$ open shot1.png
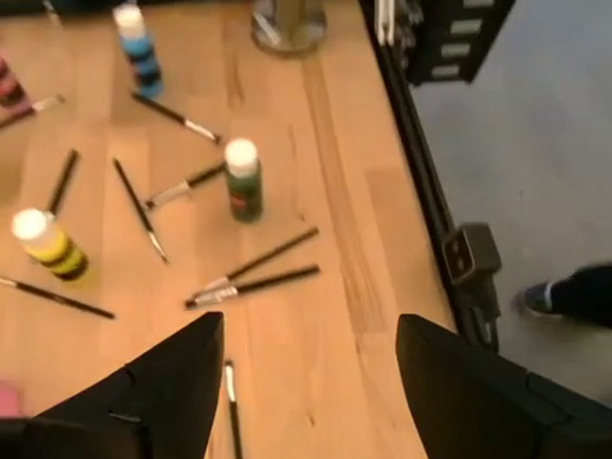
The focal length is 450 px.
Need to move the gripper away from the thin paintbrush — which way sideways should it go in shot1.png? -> Right.
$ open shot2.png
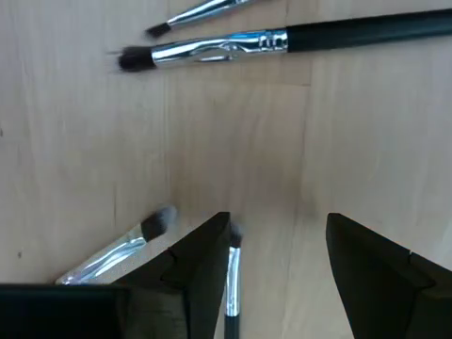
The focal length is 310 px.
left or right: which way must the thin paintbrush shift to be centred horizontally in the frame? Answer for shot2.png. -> Left.
